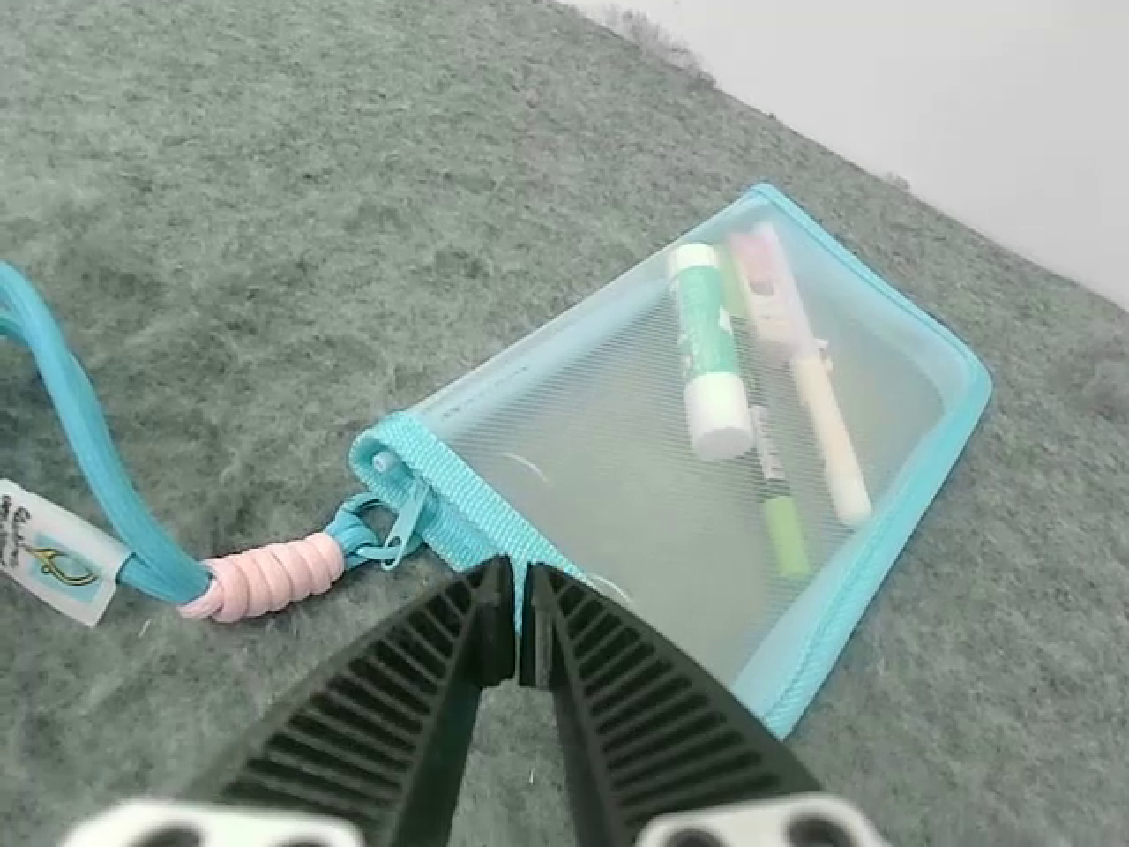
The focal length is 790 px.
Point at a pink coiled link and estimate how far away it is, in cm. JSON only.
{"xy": [267, 576], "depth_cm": 20.2}
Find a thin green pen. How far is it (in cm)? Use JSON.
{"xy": [777, 519], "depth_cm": 28.1}
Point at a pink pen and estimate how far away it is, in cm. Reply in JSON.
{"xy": [768, 284], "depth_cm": 35.9}
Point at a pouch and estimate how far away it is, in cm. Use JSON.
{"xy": [583, 459], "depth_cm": 27.1}
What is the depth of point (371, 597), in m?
0.218
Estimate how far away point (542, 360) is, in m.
0.288
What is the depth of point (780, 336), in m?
0.342
